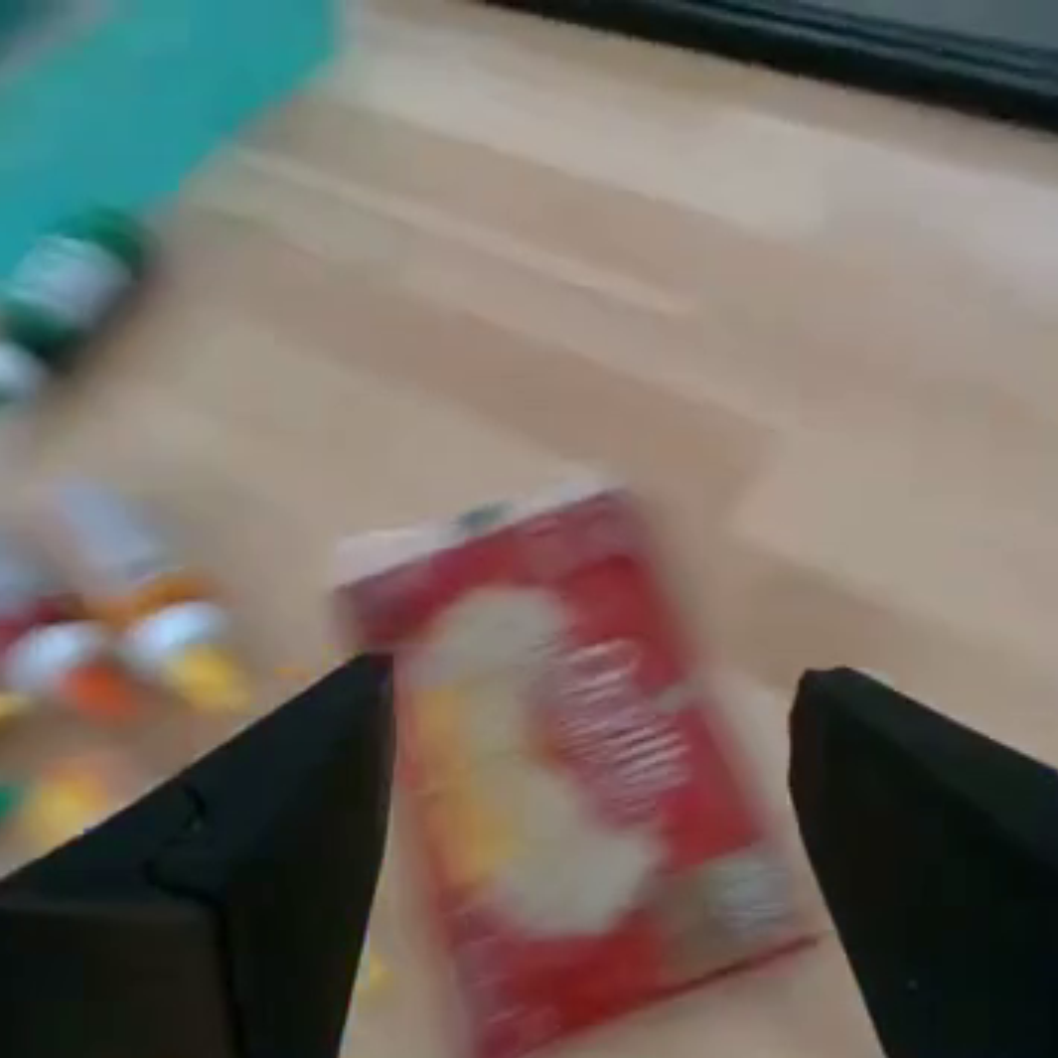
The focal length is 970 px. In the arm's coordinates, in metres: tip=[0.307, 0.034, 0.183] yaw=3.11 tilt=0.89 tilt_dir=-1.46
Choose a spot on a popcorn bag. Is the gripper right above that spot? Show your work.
Popcorn bag: at (609, 883)
Where the gripper would land: (661, 927)
Gap right in the image ≈ -0.013 m
Gap up in the image ≈ 0.013 m
Image right, in the arm's axes = (cos(yaw), sin(yaw)) = (cos(3.11), sin(3.11)) = (-1.000, 0.032)
Image up, in the arm's axes = (-sin(yaw), cos(yaw)) = (-0.032, -1.000)
Move = gap right · image right + gap up · image up = -0.013 · (-1.000, 0.032) + 0.013 · (-0.032, -1.000) = (0.013, -0.013) m
Target = tip + move = (0.307, 0.034) + (0.013, -0.013) = (0.320, 0.021) m
Length of the move = √(0.013² + (-0.013)²) = 0.018 m
Lined up (within 0.02 m)? 0.018 < 0.02, so yes
